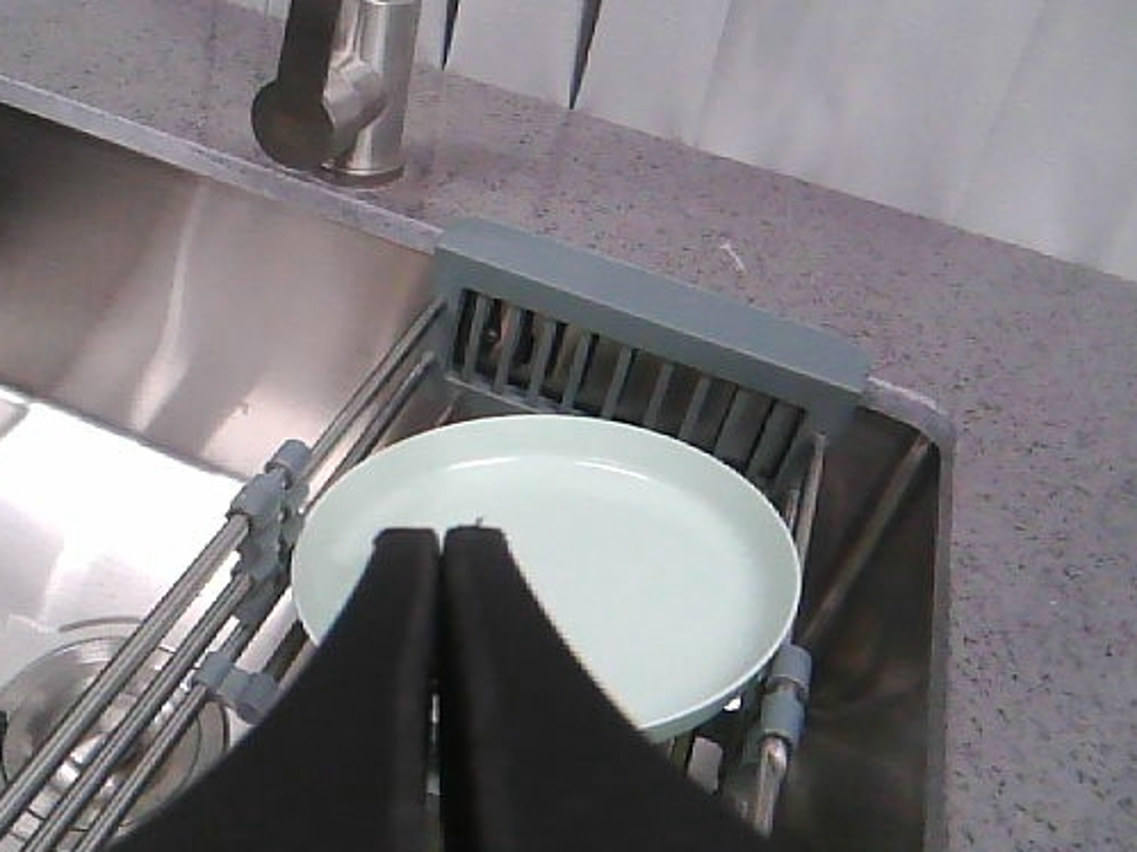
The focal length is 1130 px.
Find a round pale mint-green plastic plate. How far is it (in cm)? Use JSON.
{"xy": [657, 559], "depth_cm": 43.6}
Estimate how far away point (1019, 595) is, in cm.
38.2
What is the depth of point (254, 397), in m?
0.608
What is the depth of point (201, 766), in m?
0.394
